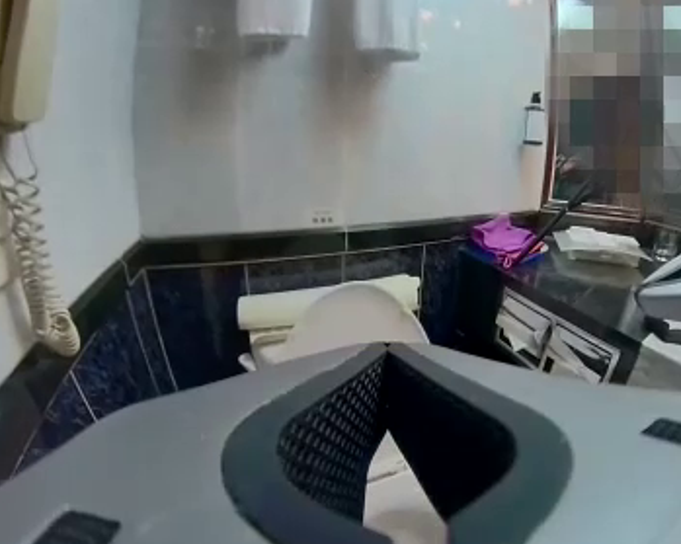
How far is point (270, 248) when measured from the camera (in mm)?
682

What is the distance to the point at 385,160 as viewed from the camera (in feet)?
2.18

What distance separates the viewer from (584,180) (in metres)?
0.84

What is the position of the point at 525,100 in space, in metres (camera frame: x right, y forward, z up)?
(0.572, 0.689, 0.510)

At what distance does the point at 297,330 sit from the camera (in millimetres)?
548

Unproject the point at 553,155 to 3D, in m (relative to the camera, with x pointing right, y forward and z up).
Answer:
(0.720, 0.782, 0.366)

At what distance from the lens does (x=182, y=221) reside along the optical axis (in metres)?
0.61

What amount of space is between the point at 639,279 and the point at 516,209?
428mm

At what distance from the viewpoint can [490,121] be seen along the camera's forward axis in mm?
690

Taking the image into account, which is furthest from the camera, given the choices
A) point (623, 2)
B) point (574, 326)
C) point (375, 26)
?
point (623, 2)

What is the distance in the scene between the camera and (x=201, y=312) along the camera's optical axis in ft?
2.31

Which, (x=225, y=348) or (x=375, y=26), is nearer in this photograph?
(x=375, y=26)

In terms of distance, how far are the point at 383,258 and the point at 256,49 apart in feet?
1.91

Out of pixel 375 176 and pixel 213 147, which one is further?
pixel 375 176

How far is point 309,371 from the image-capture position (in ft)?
0.32

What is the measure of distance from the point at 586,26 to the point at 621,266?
94.0 centimetres

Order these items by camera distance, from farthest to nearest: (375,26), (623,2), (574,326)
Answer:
(623,2) > (574,326) > (375,26)

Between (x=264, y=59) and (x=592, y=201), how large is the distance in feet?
3.66

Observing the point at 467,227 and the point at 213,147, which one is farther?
the point at 467,227

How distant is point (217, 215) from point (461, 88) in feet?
2.26

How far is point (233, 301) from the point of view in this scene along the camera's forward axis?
713 millimetres

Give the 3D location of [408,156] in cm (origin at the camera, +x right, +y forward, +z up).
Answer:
(16.7, 67.4, 28.2)

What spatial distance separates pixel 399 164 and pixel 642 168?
34.56 inches
